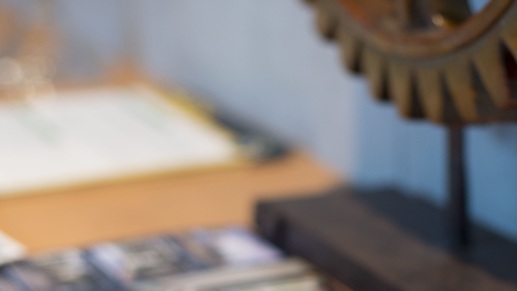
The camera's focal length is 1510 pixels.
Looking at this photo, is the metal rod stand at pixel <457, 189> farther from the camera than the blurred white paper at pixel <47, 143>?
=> no
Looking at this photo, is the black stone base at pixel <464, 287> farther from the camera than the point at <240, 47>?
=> no
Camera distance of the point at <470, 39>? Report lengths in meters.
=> 0.68 meters
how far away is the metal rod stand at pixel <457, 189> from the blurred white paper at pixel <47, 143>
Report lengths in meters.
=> 0.36 meters
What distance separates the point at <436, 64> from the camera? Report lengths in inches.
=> 28 inches
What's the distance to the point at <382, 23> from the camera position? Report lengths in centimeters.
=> 76 centimeters
